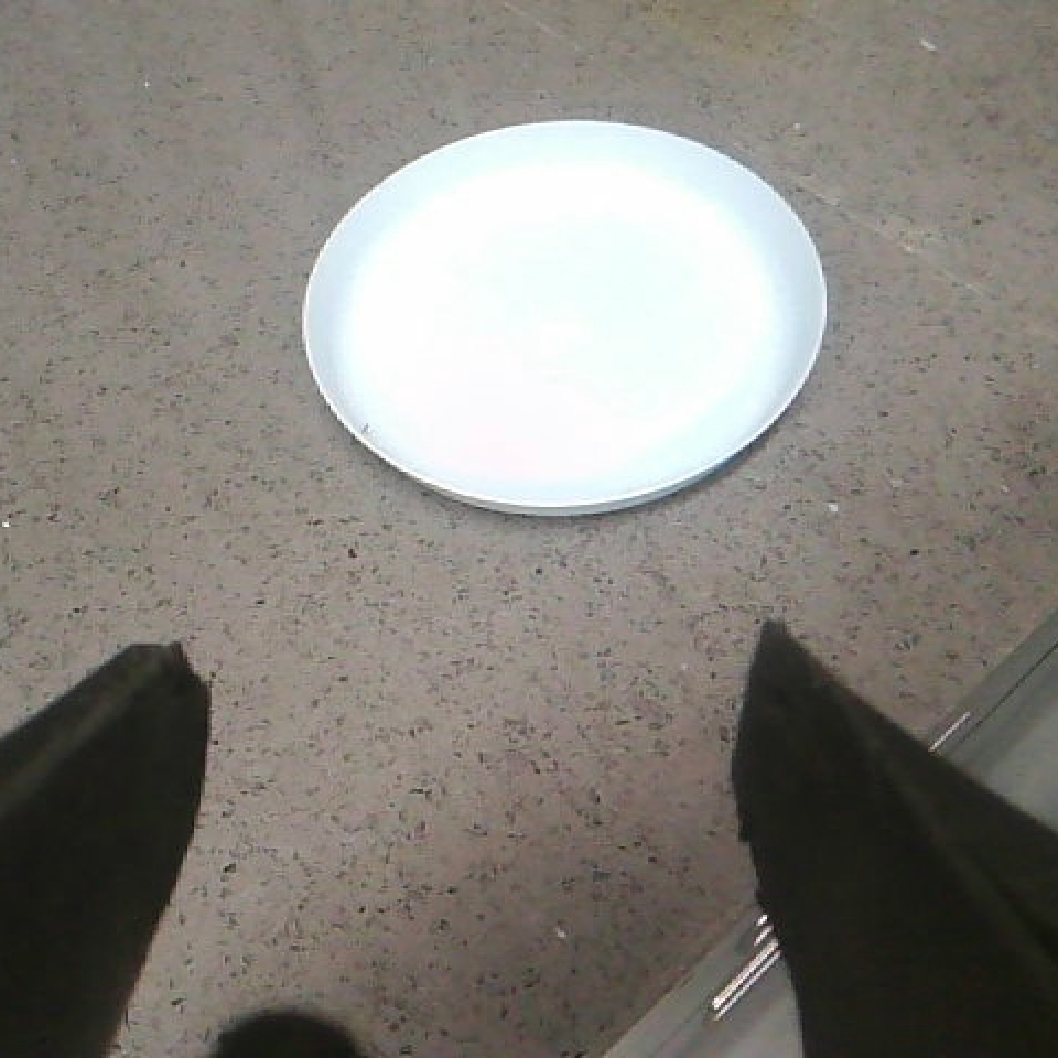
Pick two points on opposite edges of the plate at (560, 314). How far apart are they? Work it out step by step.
Real size: about 18.2 cm
Edges: (305, 318), (825, 318)
Size in the image = 825 - 305 = 520 px
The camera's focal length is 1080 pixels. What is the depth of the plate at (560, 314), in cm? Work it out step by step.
Depth = focal length * real size / size in the image = 1080 * 18.2 / 520 = 37.8 cm
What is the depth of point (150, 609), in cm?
34.9
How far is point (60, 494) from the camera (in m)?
0.379
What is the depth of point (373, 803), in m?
0.307
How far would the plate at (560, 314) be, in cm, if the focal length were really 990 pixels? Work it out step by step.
Depth = focal length * real size / size in the image = 990 * 18.2 / 520 = 34.6 cm
